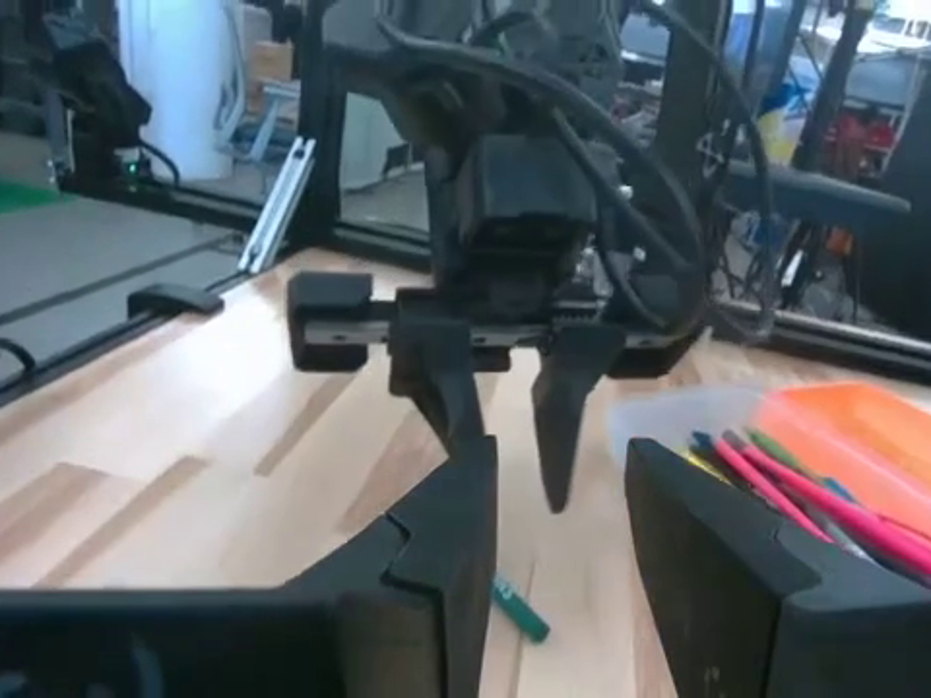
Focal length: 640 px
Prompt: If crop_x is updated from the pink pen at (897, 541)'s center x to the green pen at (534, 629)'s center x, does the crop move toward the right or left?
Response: left

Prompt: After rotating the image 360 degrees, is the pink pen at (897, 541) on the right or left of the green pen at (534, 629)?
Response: right

